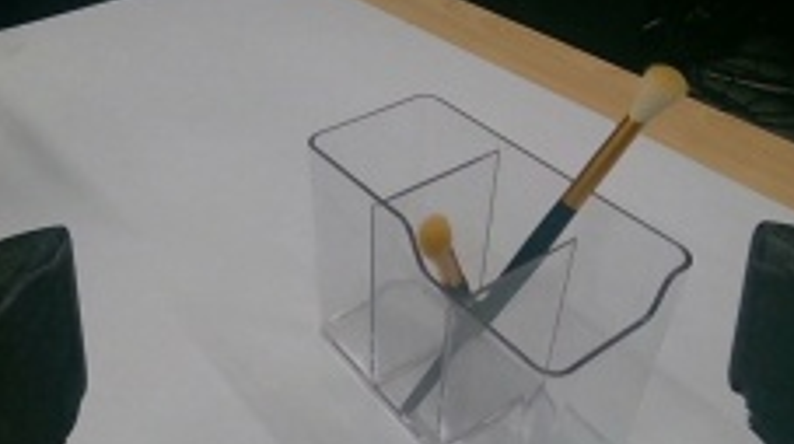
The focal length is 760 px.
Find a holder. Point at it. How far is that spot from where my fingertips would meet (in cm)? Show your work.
Where the fingertips would meet: pixel (401, 271), depth ≈ 11.2 cm
Holder: pixel (505, 368), depth ≈ 22.5 cm
Forward = object depth - fingertip depth = 22.5 - 11.2 = 11.3 cm
Right of the fingertips ≈ 4.0 cm
Down from the fingertips ≈ 3.7 cm
Total distance = sqrt(forward^2 + right^2 + down^2) = sqrt(11.3^2 + 4.0^2 + 3.7^2) = 12.5 cm
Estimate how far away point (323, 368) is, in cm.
32.6
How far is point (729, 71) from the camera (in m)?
1.938
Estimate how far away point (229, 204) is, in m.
0.419
